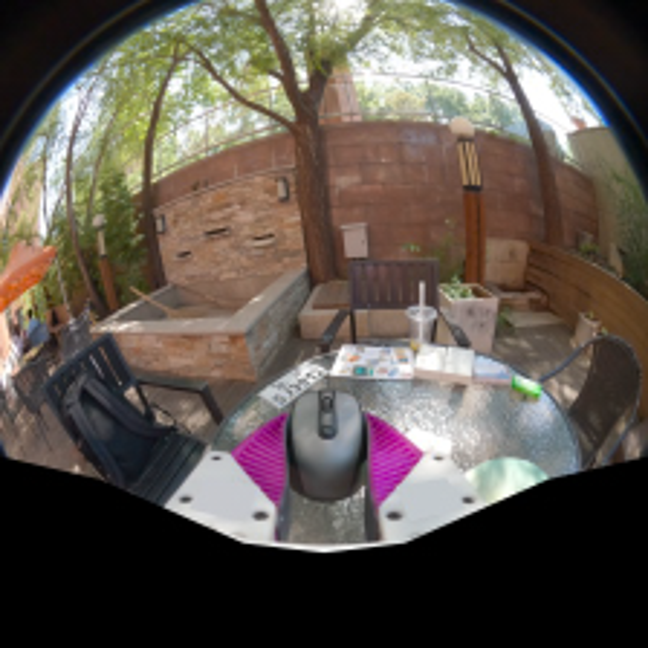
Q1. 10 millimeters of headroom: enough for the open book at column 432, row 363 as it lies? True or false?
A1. False.

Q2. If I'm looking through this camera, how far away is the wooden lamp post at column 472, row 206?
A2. 1799 millimeters.

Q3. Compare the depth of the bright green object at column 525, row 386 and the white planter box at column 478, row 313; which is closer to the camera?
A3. The bright green object.

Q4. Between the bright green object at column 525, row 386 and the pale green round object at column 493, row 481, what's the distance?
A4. 283 millimeters.

